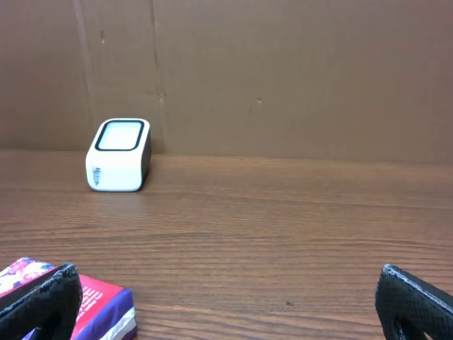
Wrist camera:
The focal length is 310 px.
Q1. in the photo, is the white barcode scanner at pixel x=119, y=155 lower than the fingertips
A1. no

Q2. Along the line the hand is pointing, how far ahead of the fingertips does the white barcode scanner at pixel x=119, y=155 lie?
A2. 0.382 m

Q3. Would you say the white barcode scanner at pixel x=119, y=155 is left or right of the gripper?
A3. left

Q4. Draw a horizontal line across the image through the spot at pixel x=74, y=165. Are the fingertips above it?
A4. no

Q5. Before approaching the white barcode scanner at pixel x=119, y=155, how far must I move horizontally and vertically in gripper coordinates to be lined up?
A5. left: 0.175 m; down: 0.113 m

